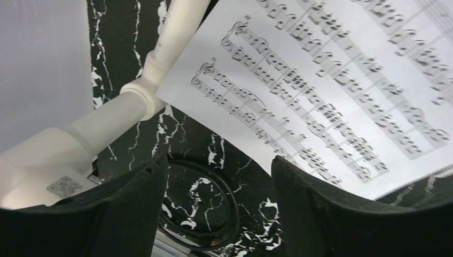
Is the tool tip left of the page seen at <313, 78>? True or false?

true

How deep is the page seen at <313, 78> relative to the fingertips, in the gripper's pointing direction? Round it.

6 centimetres

